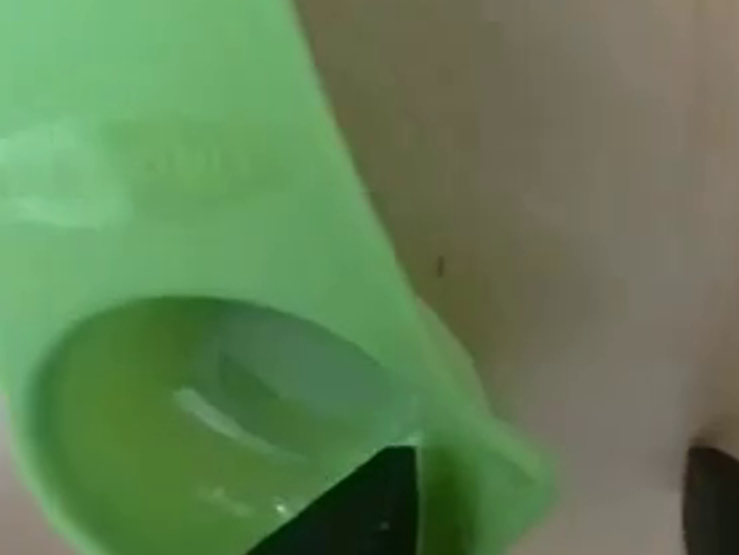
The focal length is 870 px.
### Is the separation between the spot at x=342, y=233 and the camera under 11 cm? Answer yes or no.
yes

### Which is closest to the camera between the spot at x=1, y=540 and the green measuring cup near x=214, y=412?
the green measuring cup near x=214, y=412

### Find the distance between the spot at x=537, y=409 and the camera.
10.2 cm

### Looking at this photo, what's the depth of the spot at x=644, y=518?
10.7 cm

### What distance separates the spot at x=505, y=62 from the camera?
8.0 cm

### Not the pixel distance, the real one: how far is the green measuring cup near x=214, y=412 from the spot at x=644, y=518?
5.6 cm

